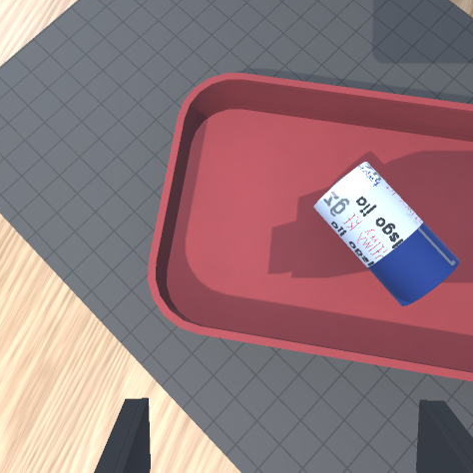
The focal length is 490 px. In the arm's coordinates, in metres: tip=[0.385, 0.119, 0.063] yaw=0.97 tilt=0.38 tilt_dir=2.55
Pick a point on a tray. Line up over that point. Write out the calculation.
Tray: at (312, 285)
Spot straight below the gripper: (259, 375)
Error right in the picture ≈ 0.027 m
Error up in the picture ≈ 0.043 m
Picture right, in the arm's axes = (cos(yaw), sin(yaw)) = (cos(0.97), sin(0.97)) = (0.565, 0.825)
Picture up, in the arm's axes = (-sin(yaw), cos(yaw)) = (-0.825, 0.565)
Move = error right × picture right + error up × picture up = 0.027 × (0.565, 0.825) + 0.043 × (-0.825, 0.565) = (-0.020, 0.047) m
Goal = tip + move = (0.385, 0.119) + (-0.020, 0.047) = (0.365, 0.166) m
Length of the move = √((-0.020)² + 0.047²) = 0.051 m
Lined up before the move (within 0.02 m)? 0.051 ≥ 0.02, so no
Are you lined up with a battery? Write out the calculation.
Battery: at (386, 235)
Spot straight below the gripper: (259, 375)
Error right in the picture ≈ 0.055 m
Error up in the picture ≈ 0.062 m
Picture right, in the arm's axes = (cos(yaw), sin(yaw)) = (cos(0.97), sin(0.97)) = (0.565, 0.825)
Picture up, in the arm's axes = (-sin(yaw), cos(yaw)) = (-0.825, 0.565)
Move = error right × picture right + error up × picture up = 0.055 × (0.565, 0.825) + 0.062 × (-0.825, 0.565) = (-0.020, 0.080) m
Goal = tip + move = (0.385, 0.119) + (-0.020, 0.080) = (0.365, 0.199) m
Length of the move = √((-0.020)² + 0.080²) = 0.082 m
Lined up (within 0.02 m)? 0.082 ≥ 0.02, so no
